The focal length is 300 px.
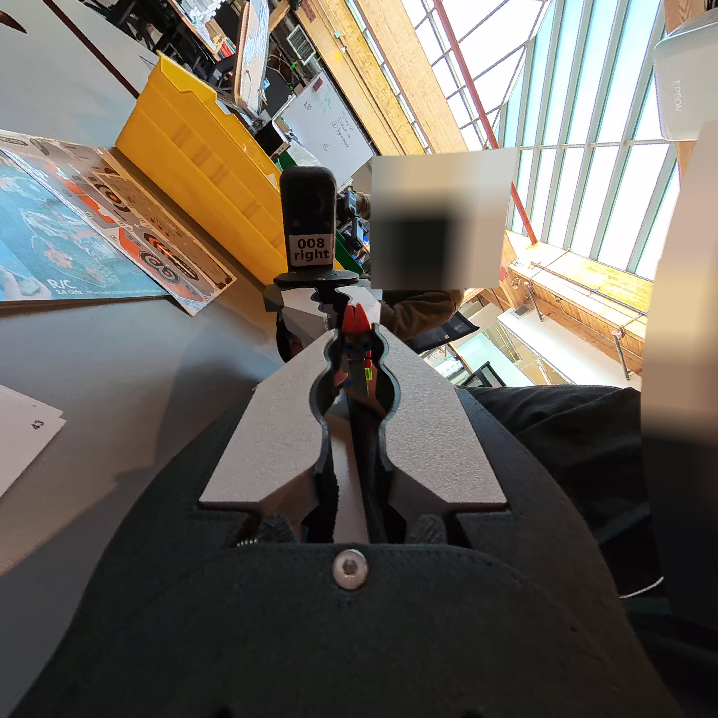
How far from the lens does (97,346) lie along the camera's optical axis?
0.555 ft

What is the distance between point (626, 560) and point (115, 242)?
19.46 inches

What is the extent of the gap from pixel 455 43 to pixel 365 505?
7.00 metres

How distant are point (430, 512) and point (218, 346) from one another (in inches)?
9.55

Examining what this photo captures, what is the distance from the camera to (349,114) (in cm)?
298.6

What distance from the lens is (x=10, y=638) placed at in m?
0.09

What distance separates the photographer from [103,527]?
4.87 inches

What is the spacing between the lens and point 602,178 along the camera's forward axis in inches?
190.33

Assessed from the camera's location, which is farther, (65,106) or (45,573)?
(65,106)

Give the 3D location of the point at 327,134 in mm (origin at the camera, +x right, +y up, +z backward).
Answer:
(-314, 2259, -3026)

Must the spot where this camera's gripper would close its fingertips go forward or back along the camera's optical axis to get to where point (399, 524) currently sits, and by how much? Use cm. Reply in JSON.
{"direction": "forward", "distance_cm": 12.2}

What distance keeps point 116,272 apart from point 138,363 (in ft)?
0.26

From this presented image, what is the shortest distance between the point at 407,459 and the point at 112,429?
0.15 metres

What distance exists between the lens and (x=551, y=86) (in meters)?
4.95

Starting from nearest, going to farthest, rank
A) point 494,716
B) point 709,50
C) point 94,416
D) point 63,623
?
point 494,716 → point 63,623 → point 94,416 → point 709,50

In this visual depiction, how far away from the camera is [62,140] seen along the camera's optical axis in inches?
10.15

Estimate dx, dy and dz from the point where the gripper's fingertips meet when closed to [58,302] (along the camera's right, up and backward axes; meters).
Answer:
(-0.165, 0.017, -0.013)

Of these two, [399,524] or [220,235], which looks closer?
[399,524]

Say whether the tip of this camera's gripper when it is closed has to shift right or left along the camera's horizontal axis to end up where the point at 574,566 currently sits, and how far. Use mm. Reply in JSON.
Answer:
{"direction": "right", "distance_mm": 39}

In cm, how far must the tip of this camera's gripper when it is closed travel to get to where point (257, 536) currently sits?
10.8

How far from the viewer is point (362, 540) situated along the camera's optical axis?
259 millimetres

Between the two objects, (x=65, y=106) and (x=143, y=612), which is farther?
(x=65, y=106)

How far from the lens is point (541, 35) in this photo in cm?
475.9

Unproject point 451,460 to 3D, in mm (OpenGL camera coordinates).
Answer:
(22, -24, -72)

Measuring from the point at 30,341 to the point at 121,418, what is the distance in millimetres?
53

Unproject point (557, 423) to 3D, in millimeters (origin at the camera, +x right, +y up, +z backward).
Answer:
(240, -78, -364)

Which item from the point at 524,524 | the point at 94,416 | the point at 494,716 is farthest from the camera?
the point at 94,416
